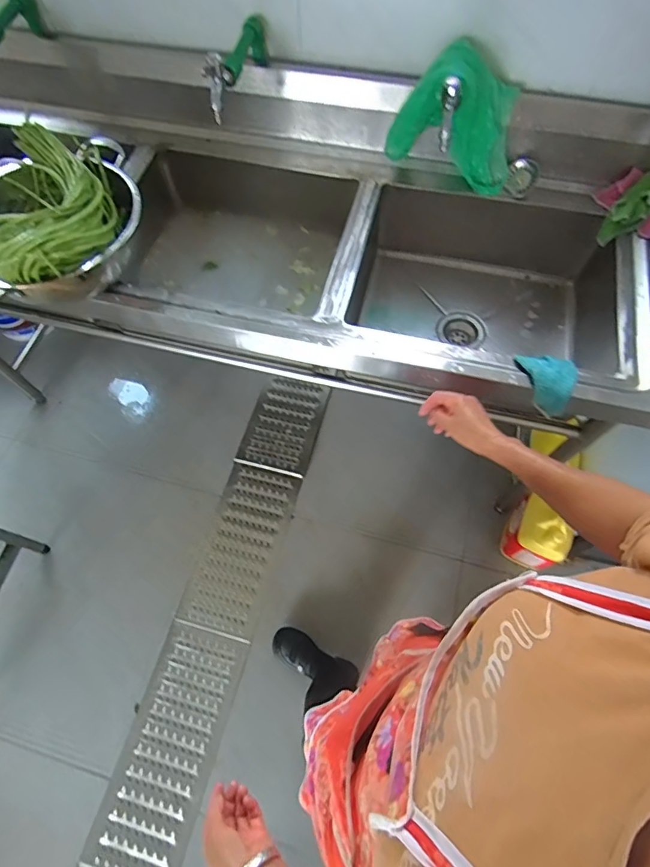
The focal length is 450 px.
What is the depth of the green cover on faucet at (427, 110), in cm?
84.3
